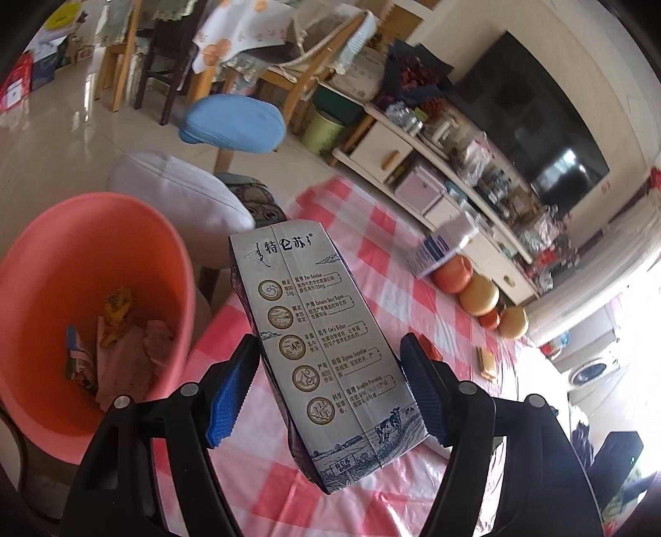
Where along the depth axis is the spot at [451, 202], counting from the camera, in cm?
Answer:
131.7 cm or so.
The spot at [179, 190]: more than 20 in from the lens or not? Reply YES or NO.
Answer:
NO
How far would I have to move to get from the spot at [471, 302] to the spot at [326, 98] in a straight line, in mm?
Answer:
I'd say 1350 mm.
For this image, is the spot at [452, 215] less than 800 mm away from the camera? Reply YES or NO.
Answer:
NO
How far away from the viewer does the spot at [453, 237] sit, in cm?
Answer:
The camera is 35.7 cm from the spot at [453, 237].
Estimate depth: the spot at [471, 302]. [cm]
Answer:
Depth: 43.0 cm.
